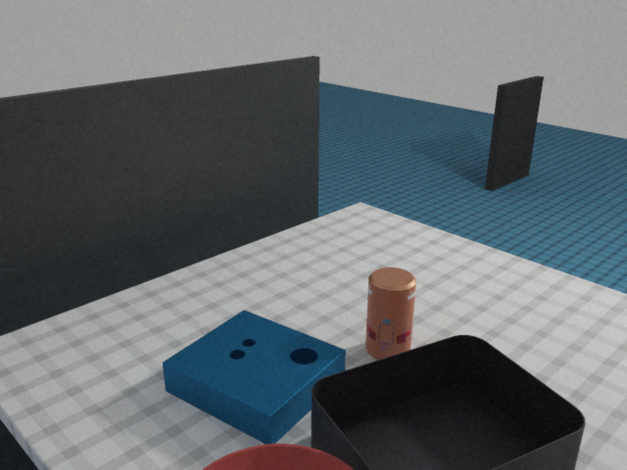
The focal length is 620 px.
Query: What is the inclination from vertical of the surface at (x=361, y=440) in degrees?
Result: 90
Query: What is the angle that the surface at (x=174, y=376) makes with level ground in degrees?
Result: 90
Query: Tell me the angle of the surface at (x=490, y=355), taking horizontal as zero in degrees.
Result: 90
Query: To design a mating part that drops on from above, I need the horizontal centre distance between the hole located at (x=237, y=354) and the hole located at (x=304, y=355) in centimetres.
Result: 9
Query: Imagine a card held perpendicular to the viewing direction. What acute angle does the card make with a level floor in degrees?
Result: 66
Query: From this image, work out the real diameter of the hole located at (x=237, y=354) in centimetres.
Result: 2
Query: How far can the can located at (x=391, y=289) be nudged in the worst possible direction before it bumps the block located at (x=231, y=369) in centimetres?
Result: 6
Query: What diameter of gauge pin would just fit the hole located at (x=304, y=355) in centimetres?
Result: 4
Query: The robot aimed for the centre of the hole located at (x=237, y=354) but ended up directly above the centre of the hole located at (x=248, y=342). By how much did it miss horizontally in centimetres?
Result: 3
